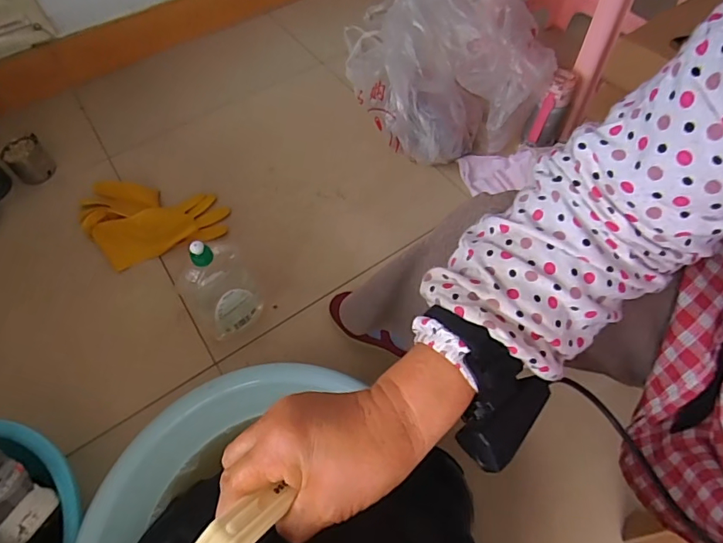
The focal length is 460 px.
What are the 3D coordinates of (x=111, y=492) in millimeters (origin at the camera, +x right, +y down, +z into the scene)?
(-300, 261, 572)

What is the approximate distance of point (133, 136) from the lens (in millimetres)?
1195

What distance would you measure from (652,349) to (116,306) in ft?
2.882

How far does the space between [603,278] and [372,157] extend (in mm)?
808

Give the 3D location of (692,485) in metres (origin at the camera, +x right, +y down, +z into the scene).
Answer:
(0.280, 0.179, 0.423)

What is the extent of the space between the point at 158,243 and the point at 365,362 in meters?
0.488

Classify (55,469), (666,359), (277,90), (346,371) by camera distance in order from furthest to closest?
(277,90)
(346,371)
(55,469)
(666,359)

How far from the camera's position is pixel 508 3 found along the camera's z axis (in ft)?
2.942

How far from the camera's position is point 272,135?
3.609ft

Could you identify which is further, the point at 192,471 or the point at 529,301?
the point at 192,471

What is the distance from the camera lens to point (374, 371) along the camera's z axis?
0.852 m

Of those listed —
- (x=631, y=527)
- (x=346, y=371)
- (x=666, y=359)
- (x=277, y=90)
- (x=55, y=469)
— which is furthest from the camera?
(x=277, y=90)

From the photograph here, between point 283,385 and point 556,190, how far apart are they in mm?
463

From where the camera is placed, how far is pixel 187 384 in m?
0.824

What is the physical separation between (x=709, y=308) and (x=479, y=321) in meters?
0.215

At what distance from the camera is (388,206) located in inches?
39.82

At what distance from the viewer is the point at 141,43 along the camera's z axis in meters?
1.346

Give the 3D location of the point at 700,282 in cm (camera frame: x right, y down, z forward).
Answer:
(26.6, 0.7, 37.6)

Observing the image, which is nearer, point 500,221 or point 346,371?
point 500,221

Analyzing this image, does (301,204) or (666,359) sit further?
(301,204)

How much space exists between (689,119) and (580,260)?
0.098 m

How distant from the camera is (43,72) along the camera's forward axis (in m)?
1.248

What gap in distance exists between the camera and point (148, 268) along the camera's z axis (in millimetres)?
928
